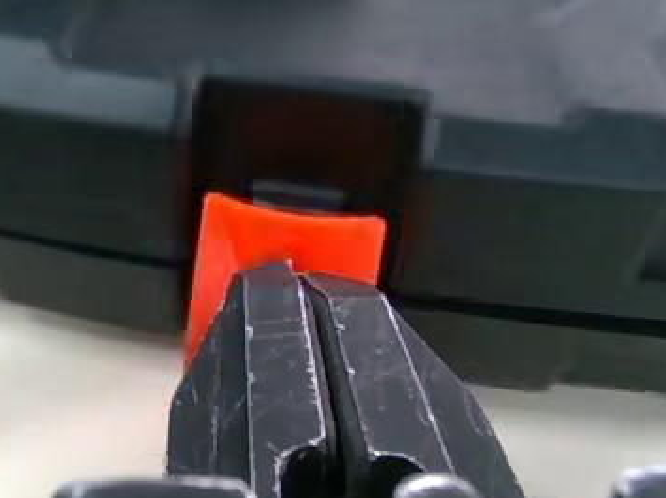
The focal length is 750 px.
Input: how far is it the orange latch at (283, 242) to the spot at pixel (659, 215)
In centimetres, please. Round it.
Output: 6 cm
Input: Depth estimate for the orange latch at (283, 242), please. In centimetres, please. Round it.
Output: 11 cm
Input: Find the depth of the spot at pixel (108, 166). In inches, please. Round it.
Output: 5 in
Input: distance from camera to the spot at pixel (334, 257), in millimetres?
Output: 116 mm
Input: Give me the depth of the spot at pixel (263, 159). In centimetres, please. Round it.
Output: 12 cm
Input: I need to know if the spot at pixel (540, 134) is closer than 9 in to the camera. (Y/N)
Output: Y
